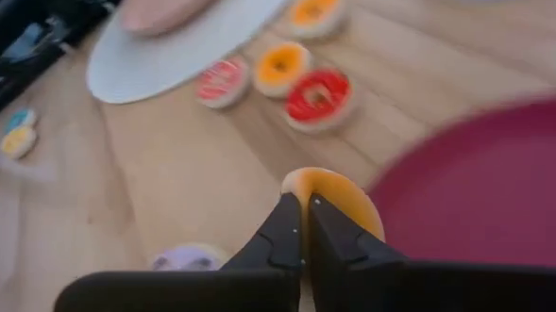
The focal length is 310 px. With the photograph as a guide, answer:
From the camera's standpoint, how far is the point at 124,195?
269 millimetres

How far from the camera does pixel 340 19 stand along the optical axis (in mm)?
245

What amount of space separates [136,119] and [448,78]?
0.288m

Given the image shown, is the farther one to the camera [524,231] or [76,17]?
[76,17]

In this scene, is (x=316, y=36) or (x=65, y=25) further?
(x=65, y=25)

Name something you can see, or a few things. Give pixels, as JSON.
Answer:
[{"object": "orange underside", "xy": [335, 198]}]

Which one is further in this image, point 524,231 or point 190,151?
point 190,151

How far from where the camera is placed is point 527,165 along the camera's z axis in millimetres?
137

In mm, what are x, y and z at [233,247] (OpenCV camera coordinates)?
(-28, 58, 194)

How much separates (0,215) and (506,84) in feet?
1.646

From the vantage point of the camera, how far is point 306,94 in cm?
21.0

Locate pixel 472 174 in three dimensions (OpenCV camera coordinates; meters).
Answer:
(0.091, 0.009, 0.144)

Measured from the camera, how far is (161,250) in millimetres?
219

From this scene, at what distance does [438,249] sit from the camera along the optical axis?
0.139 m

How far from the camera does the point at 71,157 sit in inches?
13.65

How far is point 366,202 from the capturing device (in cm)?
11.6

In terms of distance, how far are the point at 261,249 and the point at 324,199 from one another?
4.0cm

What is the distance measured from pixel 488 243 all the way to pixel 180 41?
0.350m
